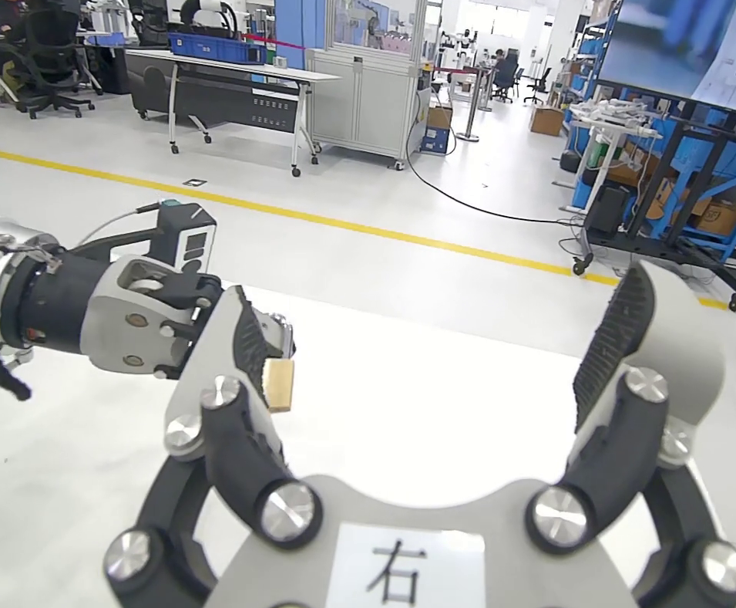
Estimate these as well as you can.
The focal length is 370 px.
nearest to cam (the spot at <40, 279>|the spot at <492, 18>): the spot at <40, 279>
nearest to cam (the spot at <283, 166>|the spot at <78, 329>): the spot at <78, 329>
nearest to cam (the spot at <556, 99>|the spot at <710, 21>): the spot at <710, 21>
